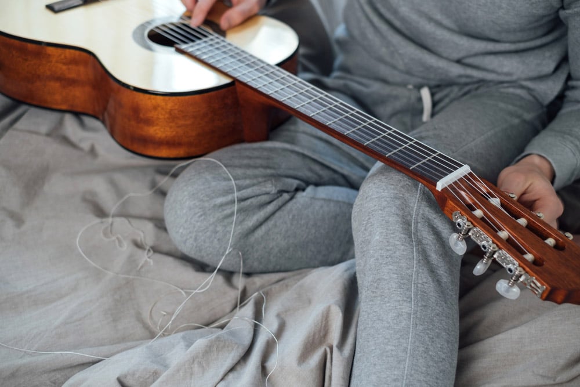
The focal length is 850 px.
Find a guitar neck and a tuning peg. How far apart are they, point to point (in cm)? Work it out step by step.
Guitar neck: pixel (327, 112), depth ≈ 106.1 cm
Tuning peg: pixel (461, 235), depth ≈ 88.7 cm
Gap across the image ≈ 19.6 cm
Depth gap = 106.1 - 88.7 = 17.4 cm
Straight-line distance = sqrt(gap across the image^2 + depth gap^2) = sqrt(19.6^2 + 17.4^2) = 26.2 cm
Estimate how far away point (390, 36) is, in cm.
123.8
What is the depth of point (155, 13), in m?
1.296
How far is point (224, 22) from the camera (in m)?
1.269
